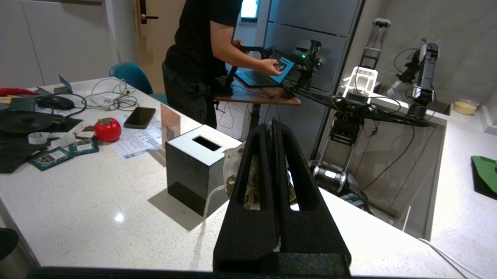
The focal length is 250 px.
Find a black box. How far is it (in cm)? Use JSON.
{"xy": [196, 172], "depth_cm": 54.4}
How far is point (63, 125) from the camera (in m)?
0.848
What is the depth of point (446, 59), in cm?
176.5
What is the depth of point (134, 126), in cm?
90.4
